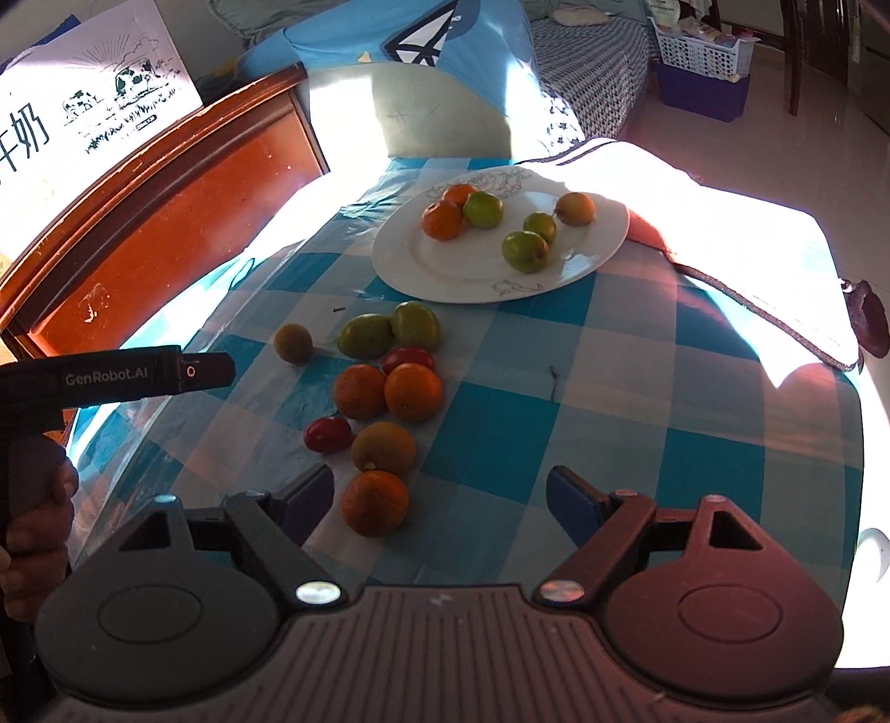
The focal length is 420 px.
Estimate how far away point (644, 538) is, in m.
0.076
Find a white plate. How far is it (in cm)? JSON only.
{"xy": [465, 270], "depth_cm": 28.8}
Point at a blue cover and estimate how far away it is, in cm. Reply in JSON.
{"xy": [480, 41], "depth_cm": 31.8}
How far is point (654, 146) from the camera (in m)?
1.054
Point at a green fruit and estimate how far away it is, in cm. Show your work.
Position in the image: (415, 325)
Opposite edges: (390, 319), (440, 330)
Span in pixels = √((440 − 390)² + (330 − 319)²) = 51 px
Real span ≈ 3.1 cm
Depth = focal length × real span ÷ span in pixels = 420 × 3.1 ÷ 51 = 25.5 cm
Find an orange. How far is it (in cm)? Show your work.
Position in the image: (412, 390)
Opposite edges: (384, 392), (442, 392)
Span in pixels = 442 − 384 = 58 px
Real span ≈ 2.9 cm
Depth = focal length × real span ÷ span in pixels = 420 × 2.9 ÷ 58 = 21.0 cm
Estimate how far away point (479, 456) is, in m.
0.199
